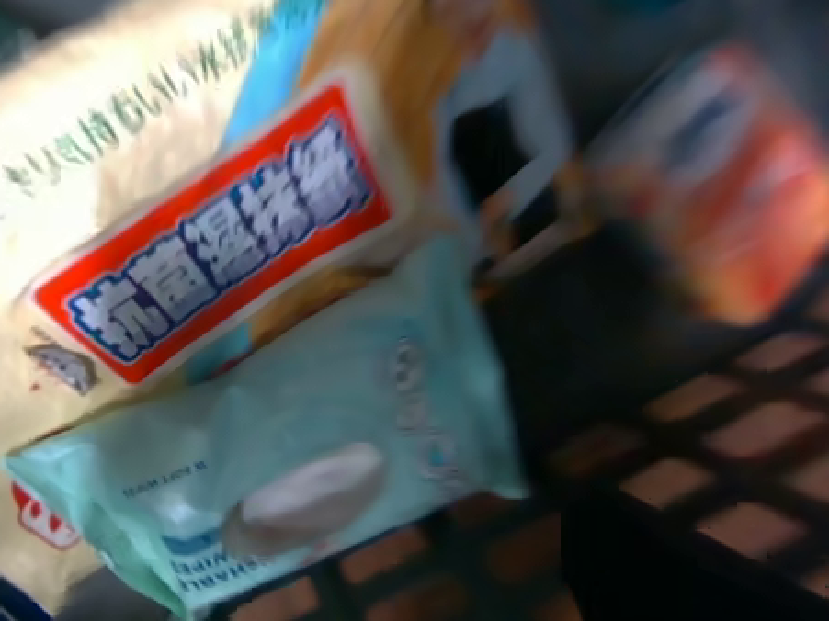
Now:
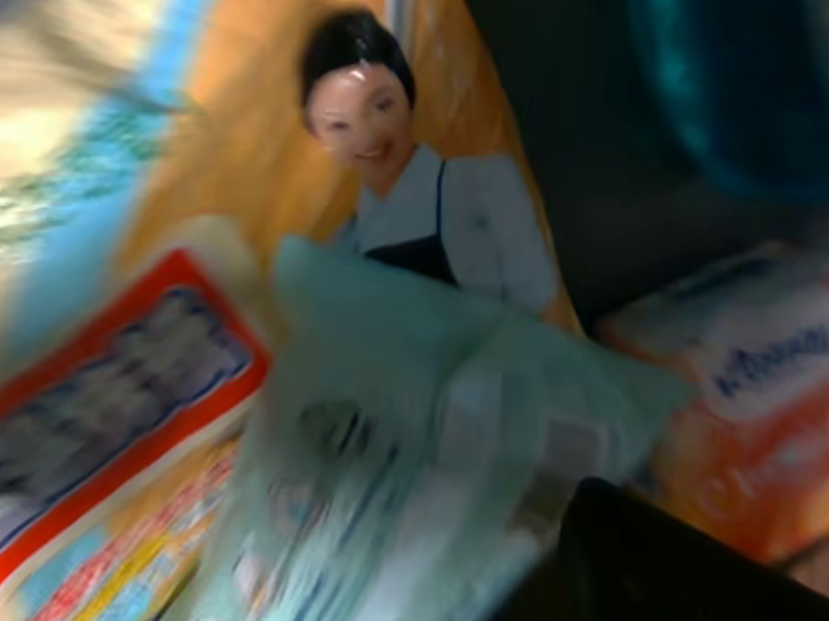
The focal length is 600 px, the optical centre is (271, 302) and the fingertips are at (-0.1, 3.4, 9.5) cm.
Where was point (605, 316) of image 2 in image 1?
[595, 130]
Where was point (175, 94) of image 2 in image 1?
out of view
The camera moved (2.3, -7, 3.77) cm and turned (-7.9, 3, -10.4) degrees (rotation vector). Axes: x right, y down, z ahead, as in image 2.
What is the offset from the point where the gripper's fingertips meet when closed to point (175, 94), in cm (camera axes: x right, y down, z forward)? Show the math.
In image 1: out of view, so can't triangulate
Depth ≈ 8.6 cm
Right of the camera = (x - centre x) * depth / focal length = (175 - 271) * 8.6 / 600 = -1.4 cm
Down from the camera = (y - centre y) * depth / focal length = (94 - 302) * 8.6 / 600 = -3.0 cm
From the fingertips = (right, down, depth) - fingertips = (-1.4, -3.0, 8.6) - (-0.1, 3.4, 9.5) = (-1.3, -6.4, -0.9) cm
Is that point where the fingertips would close? no
